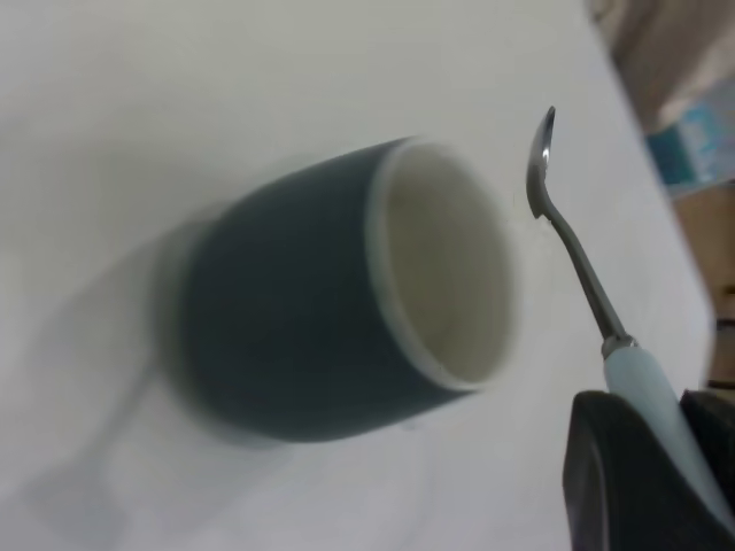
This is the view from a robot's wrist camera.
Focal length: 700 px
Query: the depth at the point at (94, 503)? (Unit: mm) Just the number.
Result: 206
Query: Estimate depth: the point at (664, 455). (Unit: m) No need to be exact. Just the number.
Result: 0.10
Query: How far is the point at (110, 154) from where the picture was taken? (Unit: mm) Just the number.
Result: 239
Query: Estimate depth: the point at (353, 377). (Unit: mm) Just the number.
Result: 198
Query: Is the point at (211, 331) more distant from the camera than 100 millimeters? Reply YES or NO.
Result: YES
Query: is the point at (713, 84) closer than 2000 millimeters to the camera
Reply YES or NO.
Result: YES
